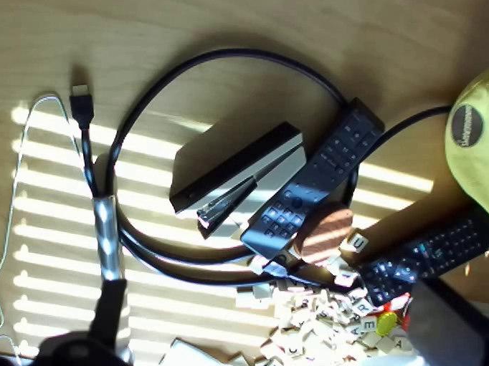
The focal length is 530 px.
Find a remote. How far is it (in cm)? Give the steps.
Location: (276, 222)
Edges: (253, 250), (371, 113)
Size in the image = √((371 - 253)² + (250 - 113)²) = 181 px
Actual size ≈ 17.6 cm
Depth = focal length · actual size / size in the image = 530 · 17.6 / 181 = 51.5 cm
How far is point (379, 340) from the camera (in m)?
0.637
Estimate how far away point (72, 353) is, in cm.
11.2
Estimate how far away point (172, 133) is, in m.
0.510
